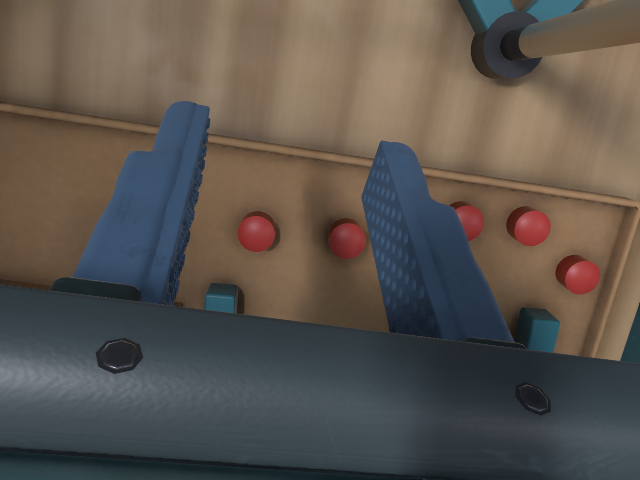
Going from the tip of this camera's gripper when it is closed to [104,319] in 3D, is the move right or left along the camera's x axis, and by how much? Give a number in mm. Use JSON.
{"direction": "left", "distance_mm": 17}

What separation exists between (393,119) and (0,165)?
23.1cm

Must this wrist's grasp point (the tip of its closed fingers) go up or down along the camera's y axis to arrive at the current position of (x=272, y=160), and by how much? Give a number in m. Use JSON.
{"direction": "up", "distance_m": 0.023}

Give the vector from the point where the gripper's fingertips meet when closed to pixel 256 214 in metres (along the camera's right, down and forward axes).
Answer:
(-0.029, 0.009, 0.164)

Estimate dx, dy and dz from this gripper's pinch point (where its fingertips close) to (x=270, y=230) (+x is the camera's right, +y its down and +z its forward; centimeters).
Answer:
(-2.1, 1.9, 16.1)

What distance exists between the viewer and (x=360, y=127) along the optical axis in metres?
0.32

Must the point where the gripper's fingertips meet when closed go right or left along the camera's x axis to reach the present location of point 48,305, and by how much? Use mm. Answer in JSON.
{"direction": "left", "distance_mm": 23}

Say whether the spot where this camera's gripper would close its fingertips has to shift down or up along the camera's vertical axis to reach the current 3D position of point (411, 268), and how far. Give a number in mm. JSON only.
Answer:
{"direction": "down", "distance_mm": 30}

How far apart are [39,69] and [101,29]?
43 mm

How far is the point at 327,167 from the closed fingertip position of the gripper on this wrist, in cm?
16.8

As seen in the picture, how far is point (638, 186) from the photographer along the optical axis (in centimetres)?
33.2

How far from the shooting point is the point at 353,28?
0.30m

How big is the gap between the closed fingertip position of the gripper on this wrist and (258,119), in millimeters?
171

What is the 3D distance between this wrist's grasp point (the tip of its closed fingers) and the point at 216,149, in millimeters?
172

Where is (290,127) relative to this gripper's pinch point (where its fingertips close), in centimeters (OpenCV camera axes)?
(-0.9, -4.2, 16.4)

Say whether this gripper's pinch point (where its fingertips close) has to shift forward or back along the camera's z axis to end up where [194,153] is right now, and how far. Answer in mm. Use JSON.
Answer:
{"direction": "back", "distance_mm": 31}

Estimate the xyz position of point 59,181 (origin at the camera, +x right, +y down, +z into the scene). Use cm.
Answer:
(-15.4, -3.4, 31.4)

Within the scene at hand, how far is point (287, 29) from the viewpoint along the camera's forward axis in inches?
11.80

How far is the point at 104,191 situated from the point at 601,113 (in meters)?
0.30

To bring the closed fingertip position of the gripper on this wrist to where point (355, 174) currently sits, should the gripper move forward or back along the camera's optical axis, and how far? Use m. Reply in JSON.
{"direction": "forward", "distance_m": 0.169}
